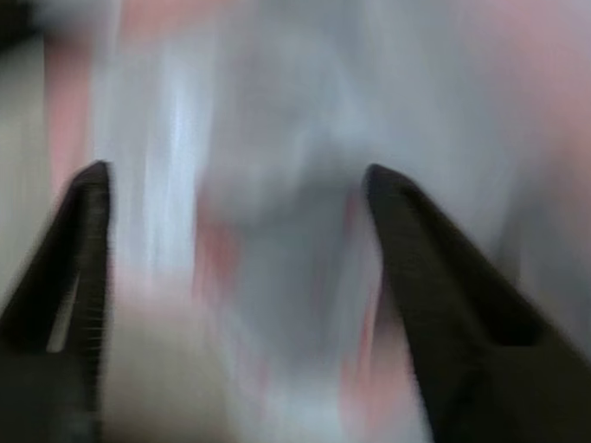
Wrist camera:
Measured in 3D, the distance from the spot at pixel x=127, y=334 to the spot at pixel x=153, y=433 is 12 cm.
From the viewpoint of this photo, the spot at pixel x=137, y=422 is 62 cm away.
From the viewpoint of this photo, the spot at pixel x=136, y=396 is 62 cm away.
